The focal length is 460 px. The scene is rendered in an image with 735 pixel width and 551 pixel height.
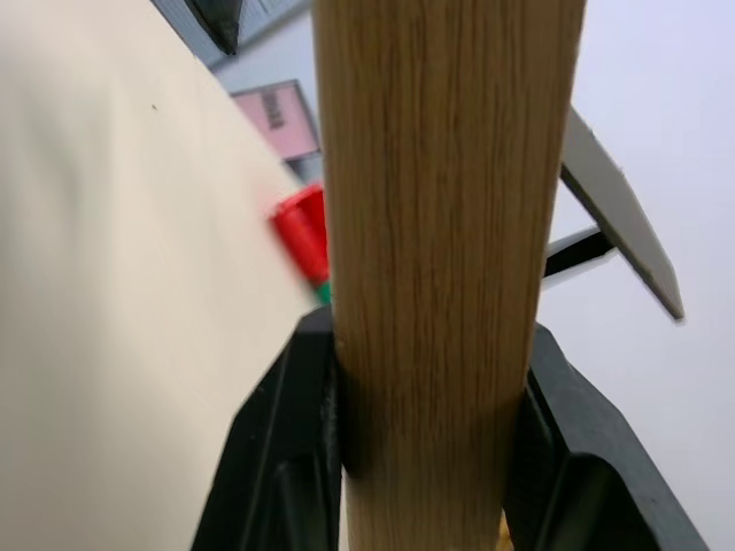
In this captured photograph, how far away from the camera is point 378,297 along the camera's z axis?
0.202 feet

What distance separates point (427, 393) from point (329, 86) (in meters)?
0.04

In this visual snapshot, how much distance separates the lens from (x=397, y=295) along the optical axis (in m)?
0.06

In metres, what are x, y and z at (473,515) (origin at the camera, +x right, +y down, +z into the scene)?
(0.020, 0.042, 0.078)

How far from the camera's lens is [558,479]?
57mm

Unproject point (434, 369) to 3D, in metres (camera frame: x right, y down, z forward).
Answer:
(0.010, 0.013, 0.064)

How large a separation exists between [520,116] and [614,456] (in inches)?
1.72

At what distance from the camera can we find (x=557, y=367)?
0.07 metres

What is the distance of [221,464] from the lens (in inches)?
2.36

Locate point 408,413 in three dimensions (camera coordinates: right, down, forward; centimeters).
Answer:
(0.7, 2.1, 6.7)

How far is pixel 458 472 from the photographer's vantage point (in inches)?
2.82

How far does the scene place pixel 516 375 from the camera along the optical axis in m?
0.06

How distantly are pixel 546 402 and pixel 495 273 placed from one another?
19 millimetres

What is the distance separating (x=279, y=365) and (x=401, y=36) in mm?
49

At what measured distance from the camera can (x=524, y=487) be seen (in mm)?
66

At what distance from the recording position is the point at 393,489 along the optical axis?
0.08m

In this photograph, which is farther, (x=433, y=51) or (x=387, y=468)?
(x=387, y=468)

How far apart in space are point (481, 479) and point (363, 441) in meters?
0.02
